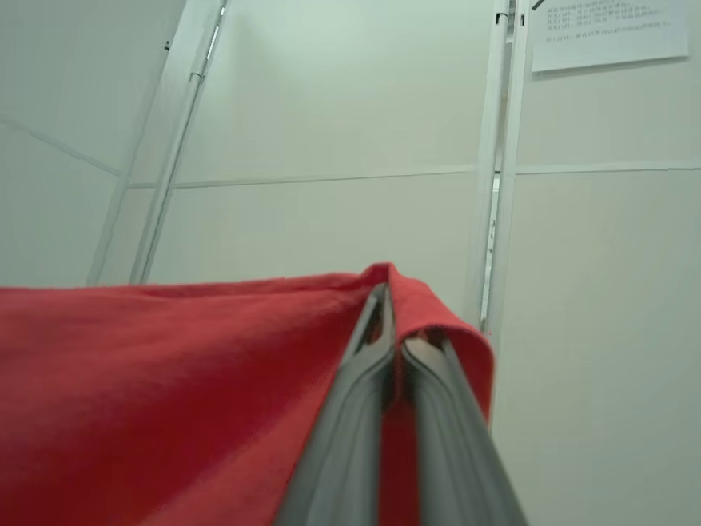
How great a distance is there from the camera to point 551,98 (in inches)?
30.58

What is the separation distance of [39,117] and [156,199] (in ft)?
0.977

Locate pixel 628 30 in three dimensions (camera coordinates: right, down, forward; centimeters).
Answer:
(56.4, -47.4, 73.4)

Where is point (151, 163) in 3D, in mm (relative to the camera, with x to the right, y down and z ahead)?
(-543, -273, 1117)

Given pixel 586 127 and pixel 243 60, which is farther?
pixel 243 60

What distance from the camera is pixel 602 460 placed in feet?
1.924

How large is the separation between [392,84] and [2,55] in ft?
2.769

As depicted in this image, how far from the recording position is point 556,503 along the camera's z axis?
1.970ft

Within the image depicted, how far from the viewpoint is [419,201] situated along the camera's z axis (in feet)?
2.814

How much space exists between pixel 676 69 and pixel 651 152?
0.181 m

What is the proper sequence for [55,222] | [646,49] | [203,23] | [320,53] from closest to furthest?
[646,49], [55,222], [320,53], [203,23]

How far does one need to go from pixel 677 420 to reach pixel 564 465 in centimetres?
18.7

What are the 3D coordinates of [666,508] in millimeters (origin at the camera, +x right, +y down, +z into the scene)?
(475, 372, 534)

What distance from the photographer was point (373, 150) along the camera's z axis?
3.076 ft

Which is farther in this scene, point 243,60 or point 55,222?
point 243,60

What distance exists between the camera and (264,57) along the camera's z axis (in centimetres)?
116.1

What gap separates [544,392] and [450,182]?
45.5 cm

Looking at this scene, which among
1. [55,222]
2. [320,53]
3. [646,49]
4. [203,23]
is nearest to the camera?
[646,49]

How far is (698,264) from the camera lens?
0.592 meters

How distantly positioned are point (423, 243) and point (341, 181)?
266mm

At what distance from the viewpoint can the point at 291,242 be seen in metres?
0.980

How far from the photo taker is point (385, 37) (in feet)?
3.282

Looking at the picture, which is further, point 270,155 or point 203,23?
point 203,23
